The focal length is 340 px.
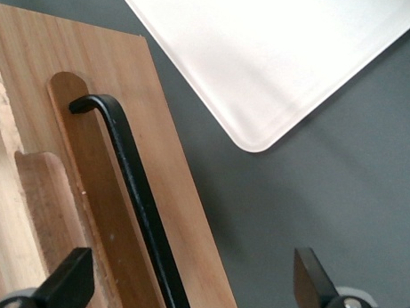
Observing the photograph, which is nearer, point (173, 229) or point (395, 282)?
point (173, 229)

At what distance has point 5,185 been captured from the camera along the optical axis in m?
0.347

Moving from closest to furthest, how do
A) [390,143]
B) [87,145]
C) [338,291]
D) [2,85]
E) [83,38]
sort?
[338,291] < [2,85] < [87,145] < [83,38] < [390,143]

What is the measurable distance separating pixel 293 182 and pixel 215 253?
0.179 m

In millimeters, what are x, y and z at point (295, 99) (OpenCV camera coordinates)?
(109, -66, 409)

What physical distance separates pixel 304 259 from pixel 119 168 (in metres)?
0.125

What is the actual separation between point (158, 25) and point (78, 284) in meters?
0.423

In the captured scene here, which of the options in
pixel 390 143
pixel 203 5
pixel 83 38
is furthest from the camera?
pixel 203 5

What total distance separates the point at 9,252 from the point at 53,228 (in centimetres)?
22.7

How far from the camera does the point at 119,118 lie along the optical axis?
0.180 m

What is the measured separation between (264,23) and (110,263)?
33.5cm

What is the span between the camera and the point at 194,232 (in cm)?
27.3

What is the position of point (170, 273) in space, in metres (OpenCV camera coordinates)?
(-0.018, 0.062, 0.182)

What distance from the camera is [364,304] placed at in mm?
97

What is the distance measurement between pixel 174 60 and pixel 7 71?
32.4 centimetres

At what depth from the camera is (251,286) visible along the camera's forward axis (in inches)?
19.18

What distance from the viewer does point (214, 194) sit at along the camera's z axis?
49.0cm

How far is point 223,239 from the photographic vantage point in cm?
49.6

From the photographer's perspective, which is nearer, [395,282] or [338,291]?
[338,291]

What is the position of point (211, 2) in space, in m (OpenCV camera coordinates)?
(0.008, -0.200, 0.440)

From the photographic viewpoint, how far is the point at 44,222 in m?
0.181

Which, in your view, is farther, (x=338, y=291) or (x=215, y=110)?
(x=215, y=110)

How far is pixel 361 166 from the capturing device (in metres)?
0.387
